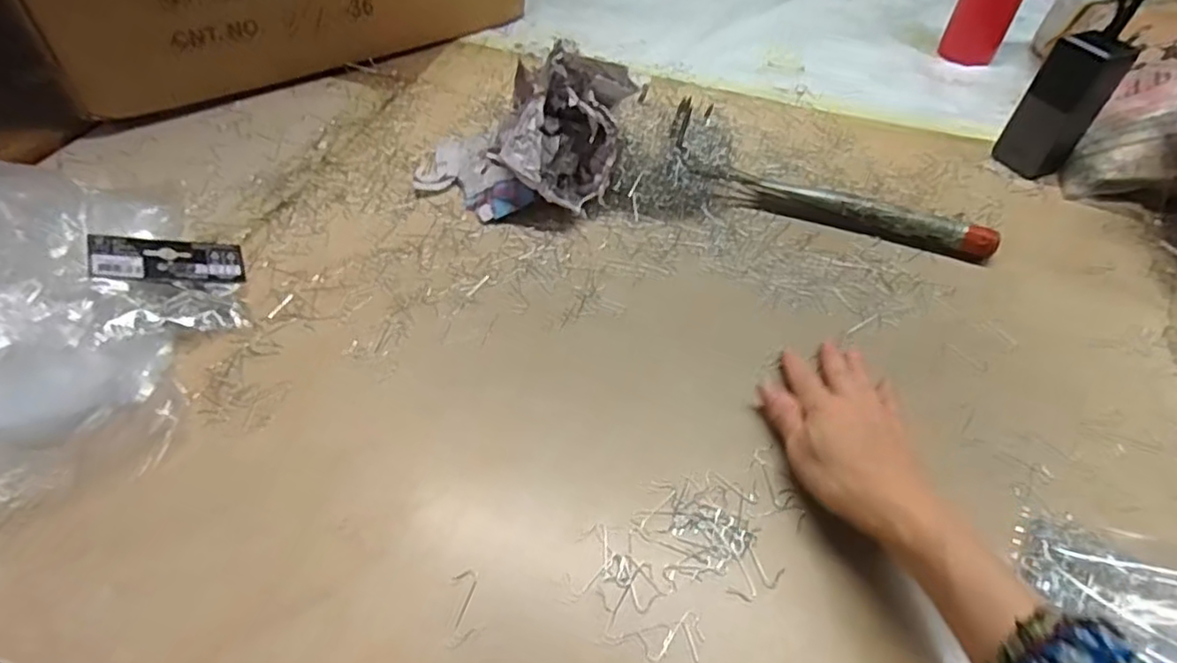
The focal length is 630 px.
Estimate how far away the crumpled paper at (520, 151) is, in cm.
56.0
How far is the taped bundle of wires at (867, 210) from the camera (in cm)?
58.0
